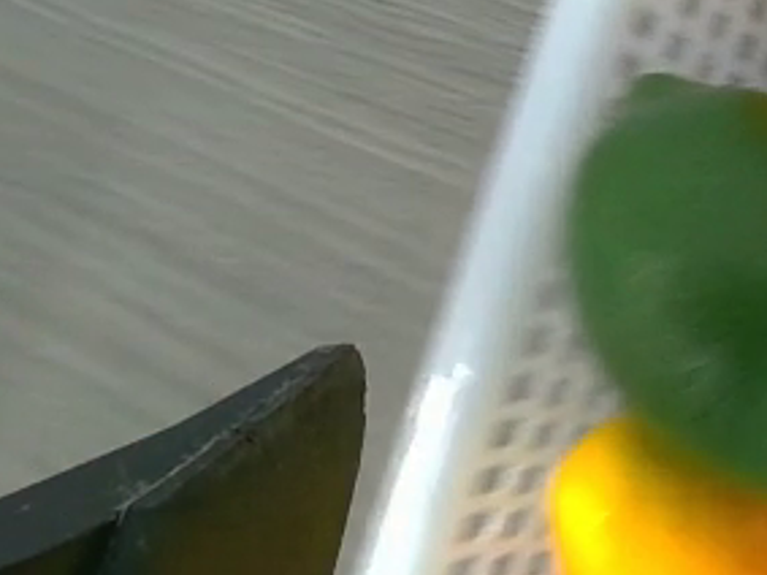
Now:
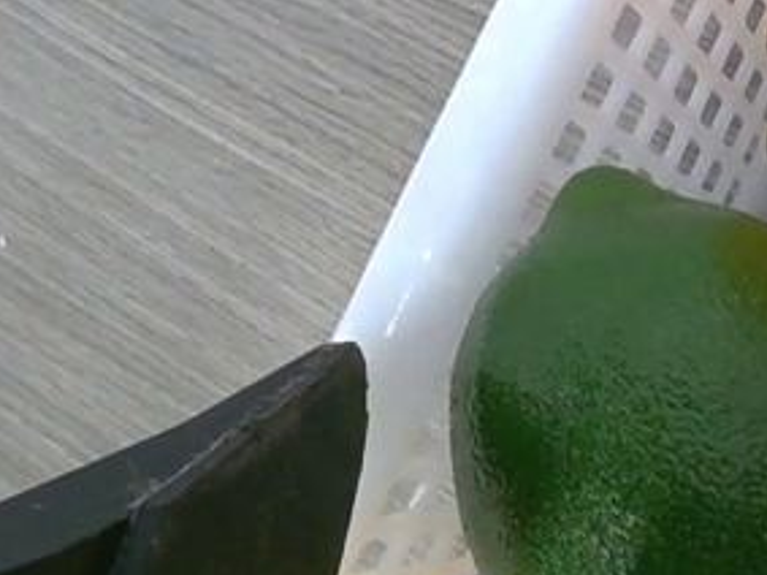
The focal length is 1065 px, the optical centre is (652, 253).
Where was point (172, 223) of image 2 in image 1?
[355, 226]
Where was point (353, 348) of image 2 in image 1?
on the gripper
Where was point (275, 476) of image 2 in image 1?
on the gripper
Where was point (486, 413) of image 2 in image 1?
[583, 238]
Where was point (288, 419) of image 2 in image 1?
on the gripper
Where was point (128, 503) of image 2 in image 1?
on the gripper
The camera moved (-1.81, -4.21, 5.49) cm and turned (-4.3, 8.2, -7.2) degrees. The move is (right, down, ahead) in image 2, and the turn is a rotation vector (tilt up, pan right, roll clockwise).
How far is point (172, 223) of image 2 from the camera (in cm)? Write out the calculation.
Same point in image 1: (355, 226)
Lens distortion: small
Without the rotation = (355, 226) rotated by (4.3, -8.2, 7.2) degrees = (192, 93)
Disparity in y = 93 - 223 = -130 px
Pixels from centre = 93 - 253 = -160 px
Depth = (focal length * move down - pixels from centre * move ahead) / disparity = (1065 * (-4.21) - (-160) * 5.49) / (-130) = (-4483.65 - (-878.4)) / (-130) = -3605.25 / (-130) = 27.7 cm
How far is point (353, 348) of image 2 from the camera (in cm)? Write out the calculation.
Same point in image 1: it moves with the camera, so can't triangulate
Estimated depth ≈ 14.4 cm
